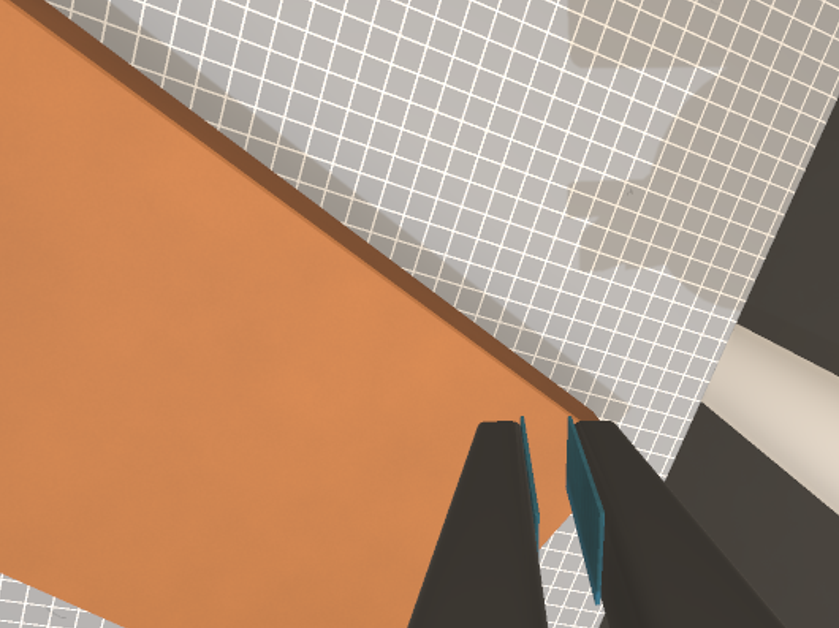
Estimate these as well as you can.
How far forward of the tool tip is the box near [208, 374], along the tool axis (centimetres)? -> 6.8 centimetres
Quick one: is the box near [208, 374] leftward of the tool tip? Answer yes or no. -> yes
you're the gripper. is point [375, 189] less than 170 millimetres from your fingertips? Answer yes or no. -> yes
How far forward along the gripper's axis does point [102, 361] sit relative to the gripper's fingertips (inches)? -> 2.5 inches
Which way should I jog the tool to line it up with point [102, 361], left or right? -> left
